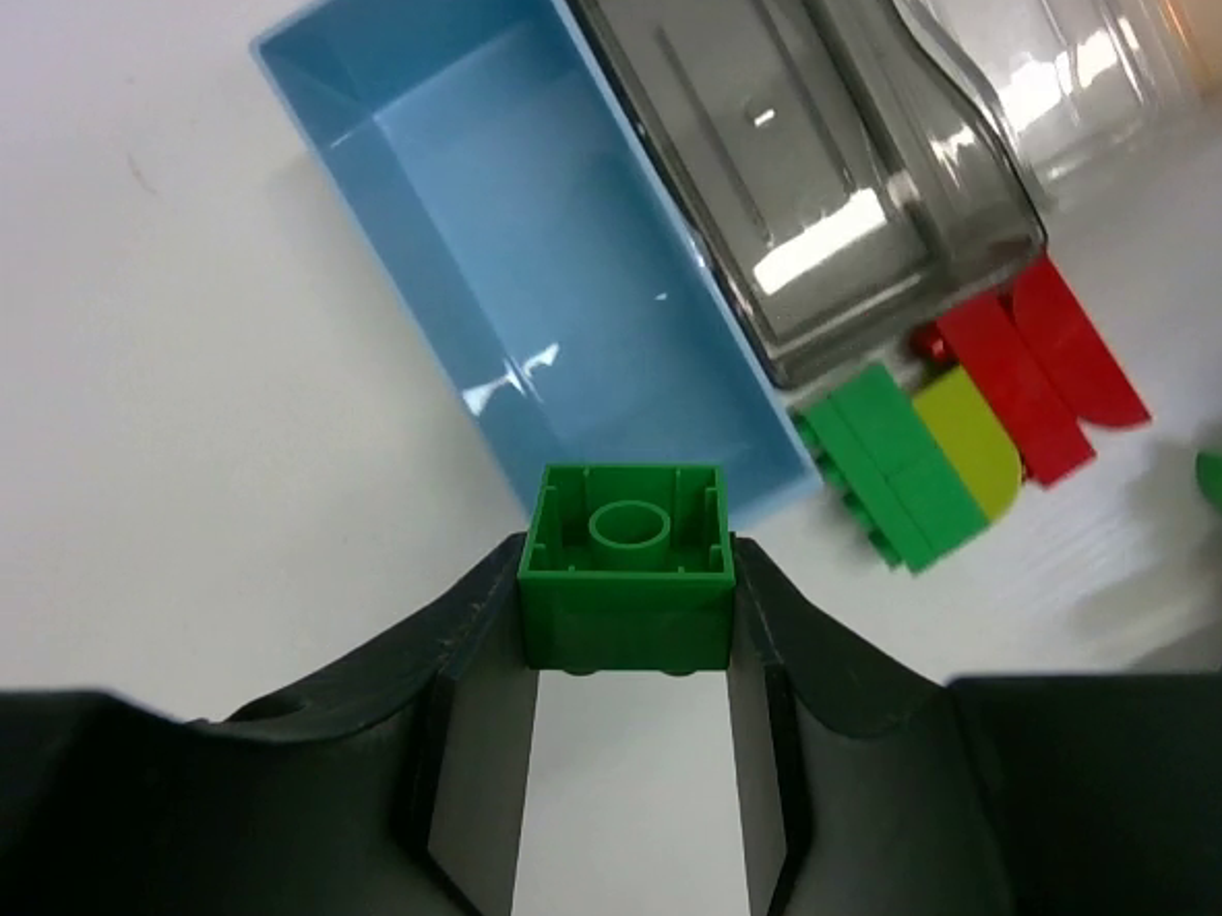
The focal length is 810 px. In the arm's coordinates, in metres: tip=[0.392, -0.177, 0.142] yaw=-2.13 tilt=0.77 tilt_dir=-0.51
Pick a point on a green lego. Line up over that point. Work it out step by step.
Green lego: at (627, 567)
Spot straight below the gripper: (632, 550)
Error right in the image ~ 0.001 m
Error up in the image ~ 0.002 m
Image right, in the arm's axes = (cos(yaw), sin(yaw)) = (cos(-2.13), sin(-2.13)) = (-0.531, -0.848)
Image up, in the arm's axes = (-sin(yaw), cos(yaw)) = (0.848, -0.531)
Move = error right * image right + error up * image up = 0.001 * (-0.531, -0.848) + 0.002 * (0.848, -0.531) = (0.001, -0.002) m
Goal = tip + move = (0.392, -0.177) + (0.001, -0.002) = (0.393, -0.179) m
Length of the move = sqrt(0.001**2 + (-0.002)**2) = 0.002 m
Lined up before moving (within 0.02 m)? 0.002 < 0.02, so yes
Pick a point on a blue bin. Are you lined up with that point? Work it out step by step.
Blue bin: at (447, 92)
Spot straight below the gripper: (632, 550)
Error right in the image ~ -0.069 m
Error up in the image ~ 0.124 m
Image right, in the arm's axes = (cos(yaw), sin(yaw)) = (cos(-2.13), sin(-2.13)) = (-0.531, -0.848)
Image up, in the arm's axes = (-sin(yaw), cos(yaw)) = (0.848, -0.531)
Move = error right * image right + error up * image up = -0.069 * (-0.531, -0.848) + 0.124 * (0.848, -0.531) = (0.142, -0.007) m
Goal = tip + move = (0.392, -0.177) + (0.142, -0.007) = (0.534, -0.184) m
Length of the move = sqrt(0.142**2 + (-0.007)**2) = 0.142 m
Lined up (within 0.02 m)? 0.142 >= 0.02, so no
